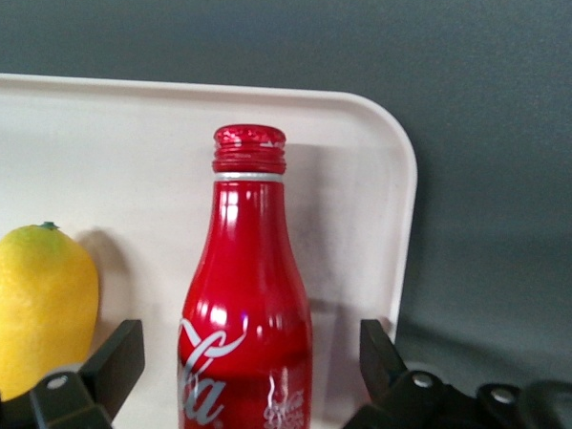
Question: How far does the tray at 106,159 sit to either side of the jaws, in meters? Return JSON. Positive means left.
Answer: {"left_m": 0.08}

